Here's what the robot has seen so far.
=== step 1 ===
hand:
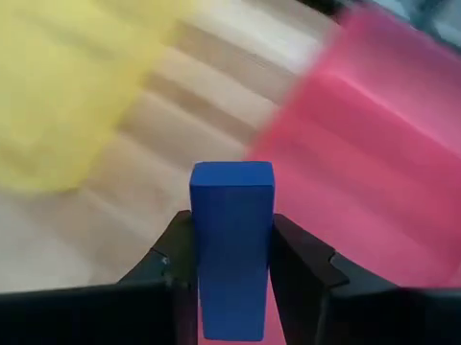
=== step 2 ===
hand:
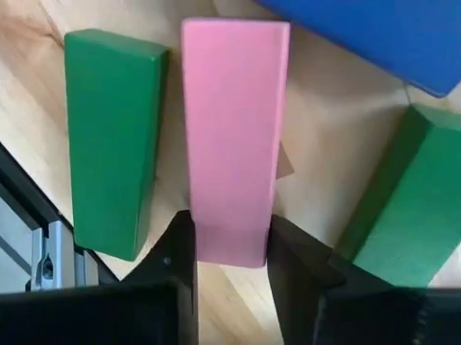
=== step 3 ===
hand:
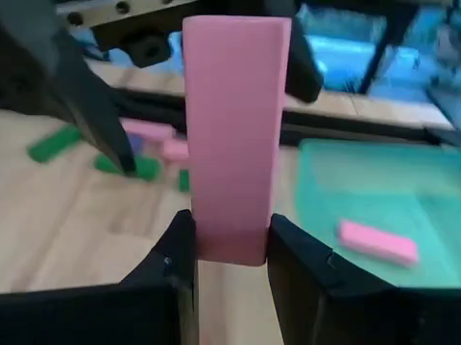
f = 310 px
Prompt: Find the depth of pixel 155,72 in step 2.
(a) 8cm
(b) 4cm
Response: (a) 8cm

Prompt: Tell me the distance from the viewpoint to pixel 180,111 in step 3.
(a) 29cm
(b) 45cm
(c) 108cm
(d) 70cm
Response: (b) 45cm

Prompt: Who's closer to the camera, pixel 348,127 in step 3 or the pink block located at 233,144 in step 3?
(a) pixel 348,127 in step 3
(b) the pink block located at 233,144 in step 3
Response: (b) the pink block located at 233,144 in step 3

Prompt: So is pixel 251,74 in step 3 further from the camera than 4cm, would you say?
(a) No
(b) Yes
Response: (b) Yes

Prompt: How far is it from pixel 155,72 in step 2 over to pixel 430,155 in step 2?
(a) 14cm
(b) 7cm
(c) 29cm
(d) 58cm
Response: (b) 7cm

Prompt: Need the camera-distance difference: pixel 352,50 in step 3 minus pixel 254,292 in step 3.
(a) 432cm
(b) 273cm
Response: (b) 273cm

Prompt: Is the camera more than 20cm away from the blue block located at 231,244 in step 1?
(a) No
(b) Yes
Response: (a) No

